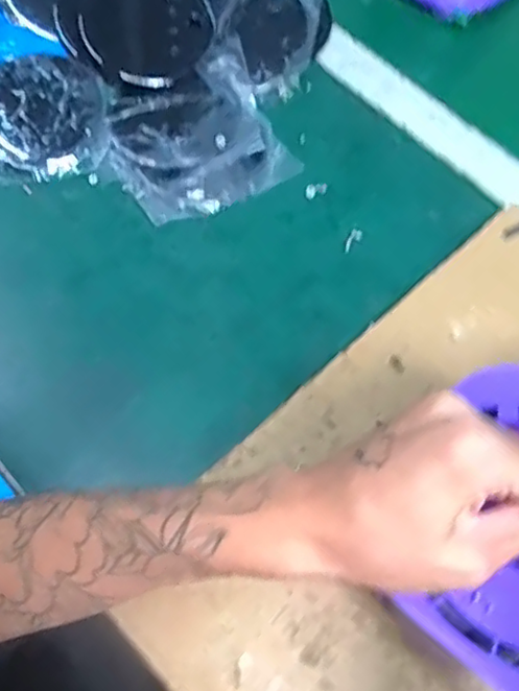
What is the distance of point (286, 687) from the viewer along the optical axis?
34.7 cm

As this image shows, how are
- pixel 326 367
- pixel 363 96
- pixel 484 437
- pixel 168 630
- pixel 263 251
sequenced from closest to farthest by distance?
pixel 484 437 → pixel 168 630 → pixel 326 367 → pixel 263 251 → pixel 363 96

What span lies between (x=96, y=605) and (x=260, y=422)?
16.0cm

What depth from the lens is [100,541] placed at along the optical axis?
287 mm

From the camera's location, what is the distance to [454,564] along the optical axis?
0.247 m

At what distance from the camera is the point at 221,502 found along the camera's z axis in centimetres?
28.4

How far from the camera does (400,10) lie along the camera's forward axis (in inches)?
28.29

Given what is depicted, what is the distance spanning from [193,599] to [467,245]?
1.005 ft

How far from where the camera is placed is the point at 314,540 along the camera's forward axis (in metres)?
0.258

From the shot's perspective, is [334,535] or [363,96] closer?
[334,535]

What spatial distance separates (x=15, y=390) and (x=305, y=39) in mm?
369

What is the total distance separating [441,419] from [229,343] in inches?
8.57

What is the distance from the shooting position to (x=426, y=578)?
253 mm

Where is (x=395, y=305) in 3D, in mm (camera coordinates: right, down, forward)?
(91, -26, 463)

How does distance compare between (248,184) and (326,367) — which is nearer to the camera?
(326,367)

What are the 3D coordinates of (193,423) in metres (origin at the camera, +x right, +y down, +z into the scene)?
(-0.043, 0.051, 0.418)

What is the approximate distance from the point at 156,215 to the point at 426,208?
19.9cm

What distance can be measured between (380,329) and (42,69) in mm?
333

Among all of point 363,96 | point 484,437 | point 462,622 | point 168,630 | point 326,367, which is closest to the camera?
point 484,437

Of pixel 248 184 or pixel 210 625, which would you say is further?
pixel 248 184

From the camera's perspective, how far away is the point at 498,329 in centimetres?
45.4

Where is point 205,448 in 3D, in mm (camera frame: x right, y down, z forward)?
(-34, 65, 408)

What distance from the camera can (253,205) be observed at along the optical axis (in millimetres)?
504
